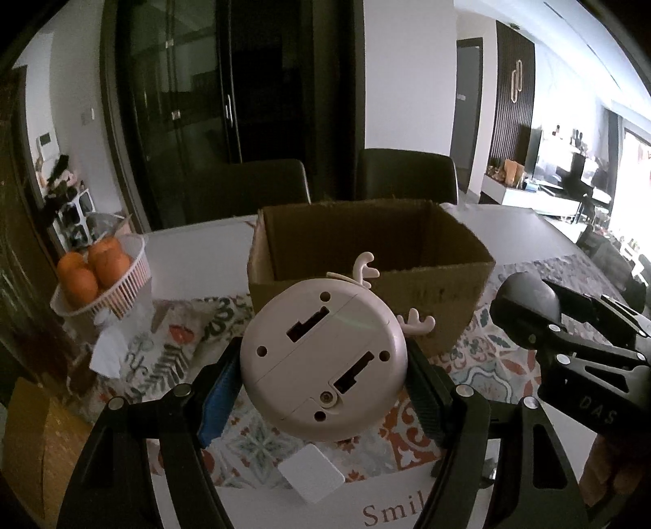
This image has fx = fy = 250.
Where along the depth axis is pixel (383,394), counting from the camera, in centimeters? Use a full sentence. The scene depth at pixel (383,394) is 8.4 centimeters.
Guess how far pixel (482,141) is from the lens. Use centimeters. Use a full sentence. Relative to the camera, pixel (482,141) sits at a depth of 209.4 centimeters.
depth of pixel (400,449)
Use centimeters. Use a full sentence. The scene depth at pixel (400,449) is 20.8 centimeters.
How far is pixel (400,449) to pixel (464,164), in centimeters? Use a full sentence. In the real scene, pixel (400,449) and pixel (464,164) are separated by 331.0 centimeters, point to point.
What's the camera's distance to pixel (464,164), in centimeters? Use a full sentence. The z-distance from the camera to pixel (464,164) is 255.6 centimeters.
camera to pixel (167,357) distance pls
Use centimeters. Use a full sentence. From the viewpoint of this photo, pixel (167,357) is 24.6 centimeters away.
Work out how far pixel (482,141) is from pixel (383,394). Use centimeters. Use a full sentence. A string stretched from pixel (482,141) to pixel (383,394) would measure 311.2 centimeters.
